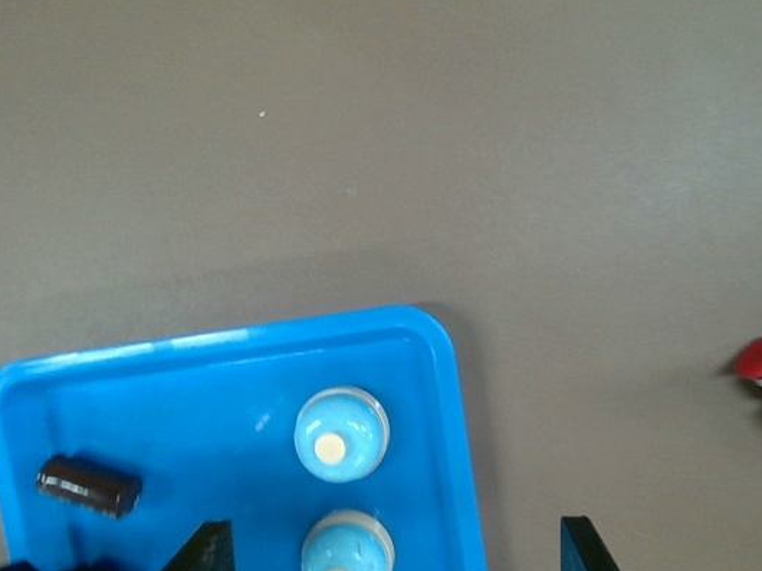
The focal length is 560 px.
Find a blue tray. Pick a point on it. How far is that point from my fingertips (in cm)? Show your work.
Where the fingertips would meet: pixel (396, 528), depth ≈ 16.4 cm
Blue tray: pixel (191, 413), depth ≈ 39.7 cm
Ahead = object depth − fingertip depth = 39.7 − 16.4 = 23.3 cm
Right of the fingertips ≈ -16.2 cm
Down from the fingertips ≈ 0.3 cm
Straight-line distance = √(ahead² + right² + down²) = √(23.3² + (-16.2)² + 0.3²) = 28.4 cm
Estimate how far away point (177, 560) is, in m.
0.125
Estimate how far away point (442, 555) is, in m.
0.393
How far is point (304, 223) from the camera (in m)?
0.381
